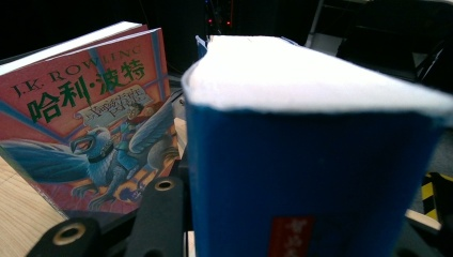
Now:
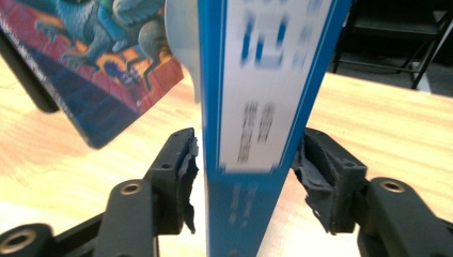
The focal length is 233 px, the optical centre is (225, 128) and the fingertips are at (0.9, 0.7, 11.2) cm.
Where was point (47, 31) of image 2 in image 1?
[79, 191]
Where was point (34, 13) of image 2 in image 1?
[72, 184]
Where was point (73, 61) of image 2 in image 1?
[96, 203]
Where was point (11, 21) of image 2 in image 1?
[55, 199]
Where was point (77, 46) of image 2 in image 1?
[100, 190]
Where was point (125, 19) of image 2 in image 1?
[138, 149]
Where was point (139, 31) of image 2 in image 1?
[148, 152]
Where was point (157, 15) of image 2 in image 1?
[164, 135]
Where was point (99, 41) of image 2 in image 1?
[117, 177]
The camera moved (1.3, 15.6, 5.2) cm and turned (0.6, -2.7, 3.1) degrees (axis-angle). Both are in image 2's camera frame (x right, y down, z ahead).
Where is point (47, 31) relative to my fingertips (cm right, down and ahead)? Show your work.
In image 1: (79, 191)
Lens distortion: small
Corrected for the turn = (79, 191) rotated by (-0.6, 2.7, -3.1) degrees = (97, 199)
Shift in y = 199 - 31 = 168 px
Pixels from centre = 199 - 128 = 71 px
Depth = (focal length * move down - pixels from centre * move ahead) / shift = (233 * 15.6 - 71 * 5.2) / 168 = (3634.8 - 369.2) / 168 = 3265.6 / 168 = 19.4 cm
Right of the camera ~ -15.0 cm
Down from the camera ~ -8.2 cm
From the fingertips = (right, down, depth) - fingertips = (-15.0, -8.2, 19.4) - (0.9, 0.7, 11.2) = (-15.9, -8.9, 8.2) cm
If I closed now, would that point be between the fingertips? no
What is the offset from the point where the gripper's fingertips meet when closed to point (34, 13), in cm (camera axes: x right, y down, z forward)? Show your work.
In image 1: (72, 184)
Lens distortion: small
Corrected for the turn = (72, 184) rotated by (-0.6, 2.7, -3.1) degrees = (90, 193)
Shift in y = 193 - 13 = 180 px
Pixels from centre = 193 - 128 = 65 px
Depth = (focal length * move down - pixels from centre * move ahead) / shift = (233 * 15.6 - 65 * 5.2) / 180 = (3634.8 - 338) / 180 = 3296.8 / 180 = 18.3 cm
Right of the camera ~ -15.2 cm
Down from the camera ~ -9.1 cm
From the fingertips = (right, down, depth) - fingertips = (-15.2, -9.1, 18.3) - (0.9, 0.7, 11.2) = (-16.1, -9.8, 7.1) cm
If I closed now, would that point be between the fingertips? no
